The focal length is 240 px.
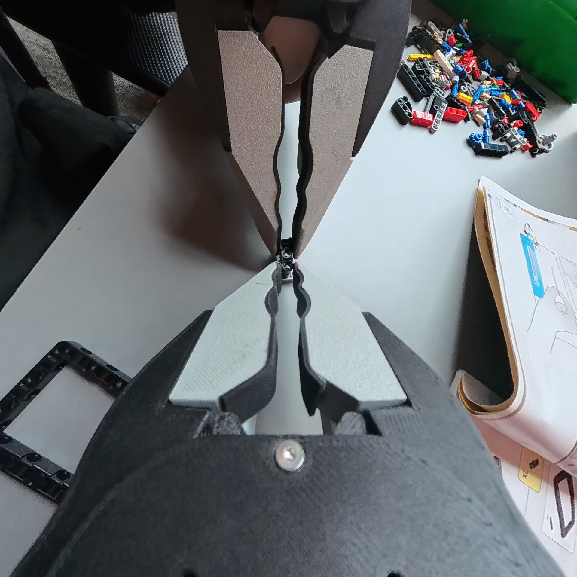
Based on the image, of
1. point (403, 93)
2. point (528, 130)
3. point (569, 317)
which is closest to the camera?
point (569, 317)

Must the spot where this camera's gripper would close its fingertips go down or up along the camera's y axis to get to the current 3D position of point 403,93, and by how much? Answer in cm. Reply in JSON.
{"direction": "up", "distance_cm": 18.5}

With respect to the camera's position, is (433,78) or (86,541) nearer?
(86,541)

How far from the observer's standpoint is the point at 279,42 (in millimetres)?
113

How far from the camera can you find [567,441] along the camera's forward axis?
14.6 cm

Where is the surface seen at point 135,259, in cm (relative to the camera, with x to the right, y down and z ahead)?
(-9.5, -1.8, 15.0)

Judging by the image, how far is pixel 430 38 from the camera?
10.26 inches

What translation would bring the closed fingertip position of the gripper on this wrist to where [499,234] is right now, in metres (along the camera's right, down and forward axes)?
(0.181, -0.033, 0.055)

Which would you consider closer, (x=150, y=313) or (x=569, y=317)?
(x=150, y=313)

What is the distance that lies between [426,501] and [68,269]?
0.614 feet

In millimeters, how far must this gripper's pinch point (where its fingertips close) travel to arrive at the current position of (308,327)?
70

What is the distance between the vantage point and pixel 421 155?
23.2 centimetres

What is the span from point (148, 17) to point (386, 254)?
30.3cm

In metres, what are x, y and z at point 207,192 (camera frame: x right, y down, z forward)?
(-0.057, -0.068, 0.172)

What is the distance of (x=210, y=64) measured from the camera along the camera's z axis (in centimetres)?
9.7

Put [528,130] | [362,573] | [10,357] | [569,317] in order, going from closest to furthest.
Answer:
[362,573], [10,357], [569,317], [528,130]

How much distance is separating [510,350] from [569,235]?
0.197m

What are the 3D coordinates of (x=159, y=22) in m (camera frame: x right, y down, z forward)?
(-0.120, -0.247, 0.225)

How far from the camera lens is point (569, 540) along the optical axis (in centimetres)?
17.1

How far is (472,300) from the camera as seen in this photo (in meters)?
0.206

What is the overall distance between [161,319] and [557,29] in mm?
502

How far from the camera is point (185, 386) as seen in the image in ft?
0.220

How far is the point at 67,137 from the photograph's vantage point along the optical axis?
0.140 metres

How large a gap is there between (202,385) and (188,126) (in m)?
0.192

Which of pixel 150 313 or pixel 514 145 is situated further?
pixel 514 145

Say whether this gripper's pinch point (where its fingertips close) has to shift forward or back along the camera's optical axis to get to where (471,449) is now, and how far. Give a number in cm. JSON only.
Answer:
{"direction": "back", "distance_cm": 9.8}
